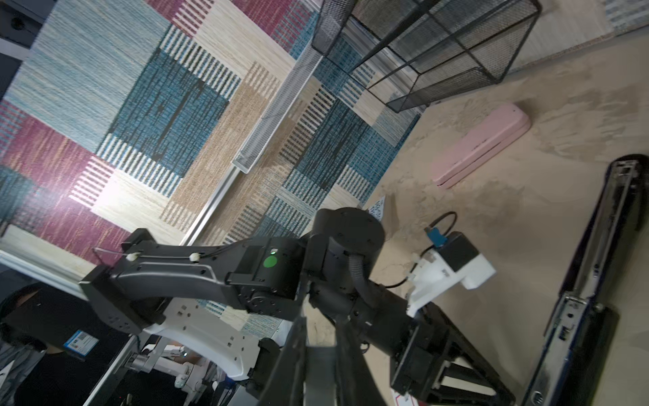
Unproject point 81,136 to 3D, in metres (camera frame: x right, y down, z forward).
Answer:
(-0.645, -0.162, 0.615)

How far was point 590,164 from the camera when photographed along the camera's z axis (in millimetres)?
265

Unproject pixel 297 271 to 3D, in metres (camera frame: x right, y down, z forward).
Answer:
(-0.026, 0.075, 0.257)

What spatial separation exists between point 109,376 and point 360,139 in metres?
1.061

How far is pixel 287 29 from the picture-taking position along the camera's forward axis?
2.192 ft

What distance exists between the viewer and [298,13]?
667 mm

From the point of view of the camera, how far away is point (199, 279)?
25.9cm

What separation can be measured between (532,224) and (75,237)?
1039mm

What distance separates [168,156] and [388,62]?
2.297 ft

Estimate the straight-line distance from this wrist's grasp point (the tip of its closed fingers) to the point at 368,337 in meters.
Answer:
0.174

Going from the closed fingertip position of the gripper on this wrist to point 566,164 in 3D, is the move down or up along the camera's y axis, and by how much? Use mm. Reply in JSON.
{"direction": "up", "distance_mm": 93}

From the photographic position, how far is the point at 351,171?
2.546 ft

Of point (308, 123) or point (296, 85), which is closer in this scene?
point (296, 85)

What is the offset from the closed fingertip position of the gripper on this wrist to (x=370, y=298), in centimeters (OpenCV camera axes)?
(5.0, 4.1, 13.1)

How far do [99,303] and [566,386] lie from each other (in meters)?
0.511

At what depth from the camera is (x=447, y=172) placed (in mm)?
424

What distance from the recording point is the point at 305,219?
776 mm

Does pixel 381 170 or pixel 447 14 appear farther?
pixel 381 170

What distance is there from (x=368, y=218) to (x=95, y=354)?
1008mm

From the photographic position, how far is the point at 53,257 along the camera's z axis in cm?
65.3

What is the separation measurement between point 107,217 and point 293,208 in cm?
53.7

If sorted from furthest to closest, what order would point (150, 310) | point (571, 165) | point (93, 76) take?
point (93, 76)
point (150, 310)
point (571, 165)

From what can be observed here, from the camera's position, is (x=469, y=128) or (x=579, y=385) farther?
(x=469, y=128)

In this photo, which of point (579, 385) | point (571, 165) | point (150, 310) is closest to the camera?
point (579, 385)

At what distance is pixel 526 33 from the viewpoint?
352 mm

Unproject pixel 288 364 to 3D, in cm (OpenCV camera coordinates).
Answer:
(-1.0, 4.6, 6.8)

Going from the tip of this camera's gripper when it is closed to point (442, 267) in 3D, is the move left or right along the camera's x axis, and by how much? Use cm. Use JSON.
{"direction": "right", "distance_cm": 12.3}
